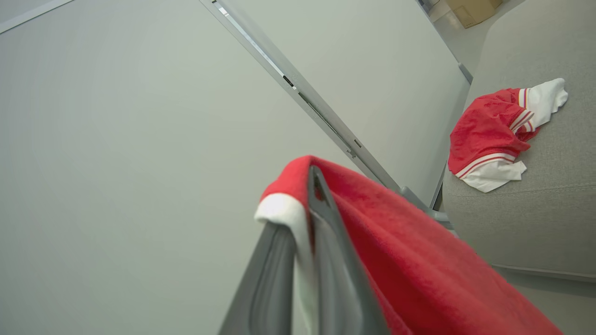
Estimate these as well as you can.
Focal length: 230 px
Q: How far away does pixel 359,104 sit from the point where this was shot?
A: 845 millimeters
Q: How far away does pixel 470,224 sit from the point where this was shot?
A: 526 millimeters
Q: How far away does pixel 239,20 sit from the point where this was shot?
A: 646 millimeters
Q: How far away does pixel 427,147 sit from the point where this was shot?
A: 994 millimeters
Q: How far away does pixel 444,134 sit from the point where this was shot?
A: 1066 millimeters
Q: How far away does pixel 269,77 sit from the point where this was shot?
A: 683 millimeters
